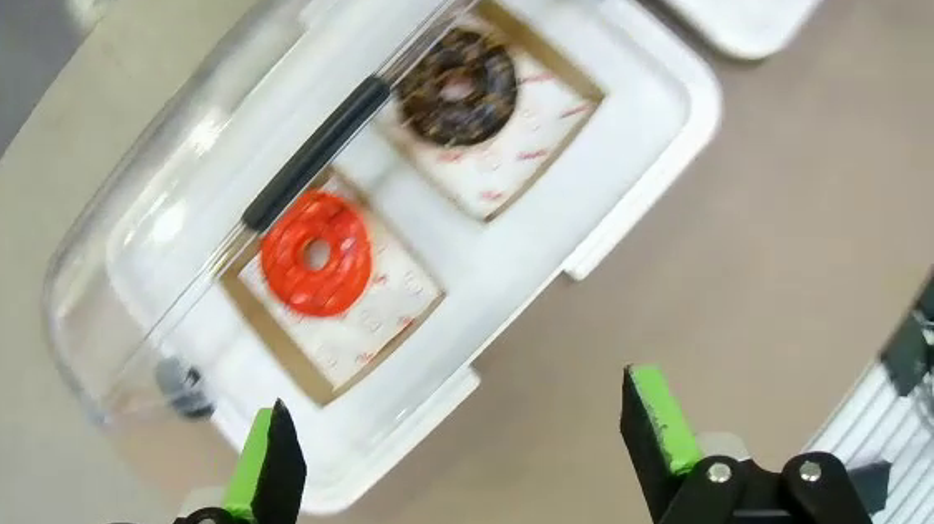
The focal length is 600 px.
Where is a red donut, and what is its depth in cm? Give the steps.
Location: (327, 289)
Endpoints: (282, 299), (359, 212)
Apparent span = √((359 − 282)² + (299 − 212)²) = 116 px
Actual span ≈ 8.5 cm
Depth = focal length × actual span / apparent span = 600 × 8.5 / 116 = 44.0 cm
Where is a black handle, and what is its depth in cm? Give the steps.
Location: (372, 93)
Endpoints: (247, 227), (384, 80)
Apparent span = √((384 − 247)² + (227 − 80)²) = 201 px
Actual span ≈ 9.2 cm
Depth = focal length × actual span / apparent span = 600 × 9.2 / 201 = 27.5 cm
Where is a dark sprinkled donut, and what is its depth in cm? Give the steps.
Location: (457, 95)
Endpoints: (421, 136), (505, 47)
Apparent span = √((505 − 421)² + (136 − 47)²) = 122 px
Actual span ≈ 9.1 cm
Depth = focal length × actual span / apparent span = 600 × 9.1 / 122 = 44.8 cm
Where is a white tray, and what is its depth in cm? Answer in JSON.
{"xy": [656, 118], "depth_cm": 41.9}
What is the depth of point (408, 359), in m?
0.445
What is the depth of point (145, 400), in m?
0.426
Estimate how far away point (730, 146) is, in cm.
41.5
